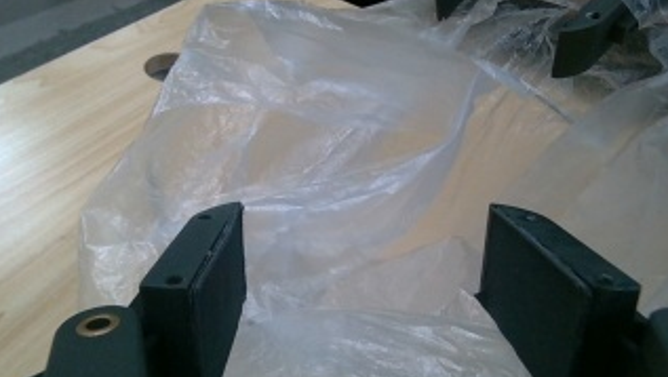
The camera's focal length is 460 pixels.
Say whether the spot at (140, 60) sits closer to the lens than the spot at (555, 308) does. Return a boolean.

False

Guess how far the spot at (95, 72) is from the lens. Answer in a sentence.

The camera sees the spot at (95, 72) at a depth of 41.6 centimeters.

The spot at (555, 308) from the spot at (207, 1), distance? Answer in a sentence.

In the real scene, the spot at (555, 308) and the spot at (207, 1) are separated by 55.1 centimeters, point to point.

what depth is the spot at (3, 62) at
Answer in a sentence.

Relative to the camera, the spot at (3, 62) sits at a depth of 142.3 centimeters.

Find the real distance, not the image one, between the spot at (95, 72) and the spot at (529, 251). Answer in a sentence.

The direct distance between the spot at (95, 72) and the spot at (529, 251) works out to 43.4 centimeters.

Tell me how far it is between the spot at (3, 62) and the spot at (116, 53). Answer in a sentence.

Taking depth into account, the spot at (3, 62) and the spot at (116, 53) are 131.3 centimeters apart.

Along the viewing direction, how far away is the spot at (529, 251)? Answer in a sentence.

The estimated depth of the spot at (529, 251) from the camera is 8.4 centimeters.

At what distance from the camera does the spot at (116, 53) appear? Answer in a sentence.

The camera's distance to the spot at (116, 53) comes out to 44.1 centimeters.

